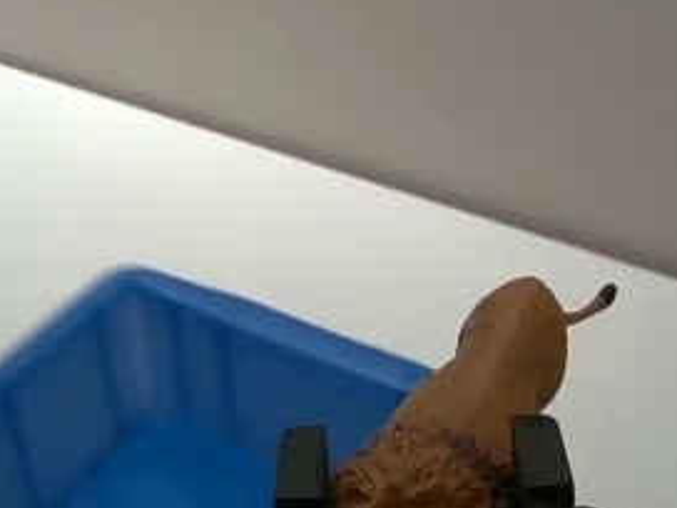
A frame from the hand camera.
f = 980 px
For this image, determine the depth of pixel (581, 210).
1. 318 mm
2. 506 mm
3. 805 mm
2.
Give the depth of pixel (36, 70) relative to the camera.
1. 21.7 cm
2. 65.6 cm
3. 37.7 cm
2.
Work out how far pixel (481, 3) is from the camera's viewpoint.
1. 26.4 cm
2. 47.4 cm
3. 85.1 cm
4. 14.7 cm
2.
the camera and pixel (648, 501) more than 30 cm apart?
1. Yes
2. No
1.
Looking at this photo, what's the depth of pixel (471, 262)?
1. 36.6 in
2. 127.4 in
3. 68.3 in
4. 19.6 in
4.
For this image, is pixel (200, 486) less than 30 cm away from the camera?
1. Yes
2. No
2.
